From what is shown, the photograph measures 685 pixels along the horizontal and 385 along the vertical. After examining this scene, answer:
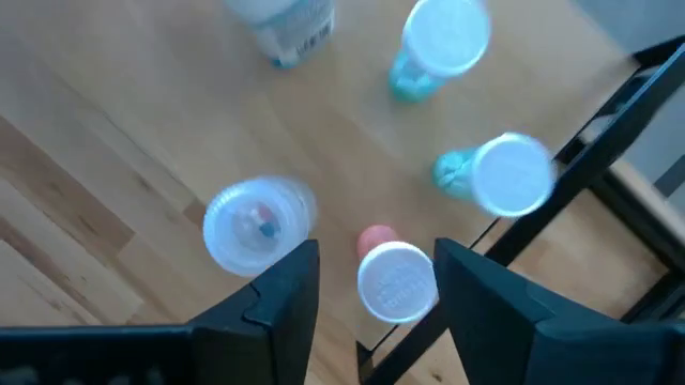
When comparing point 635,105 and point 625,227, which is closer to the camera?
point 635,105

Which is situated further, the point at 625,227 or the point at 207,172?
the point at 625,227

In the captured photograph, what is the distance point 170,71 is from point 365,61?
9.5 cm

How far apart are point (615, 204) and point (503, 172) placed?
28.0 cm

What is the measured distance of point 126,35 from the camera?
0.542 feet

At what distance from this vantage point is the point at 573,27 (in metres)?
0.167

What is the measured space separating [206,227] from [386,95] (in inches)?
4.14

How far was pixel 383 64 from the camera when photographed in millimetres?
168

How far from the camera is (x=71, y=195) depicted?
315 mm

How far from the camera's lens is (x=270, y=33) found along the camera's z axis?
0.405ft

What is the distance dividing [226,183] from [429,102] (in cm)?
10.8

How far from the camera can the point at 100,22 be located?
16.4 cm

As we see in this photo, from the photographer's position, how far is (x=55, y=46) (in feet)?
0.540

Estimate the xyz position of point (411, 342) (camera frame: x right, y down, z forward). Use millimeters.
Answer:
(26, 63, 145)

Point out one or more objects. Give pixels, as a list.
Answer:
- pink bottle [396,280]

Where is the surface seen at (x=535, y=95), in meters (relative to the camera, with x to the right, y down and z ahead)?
(0.092, -0.049, 0.170)

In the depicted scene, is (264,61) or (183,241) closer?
(264,61)

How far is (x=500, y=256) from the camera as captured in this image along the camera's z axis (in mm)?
142
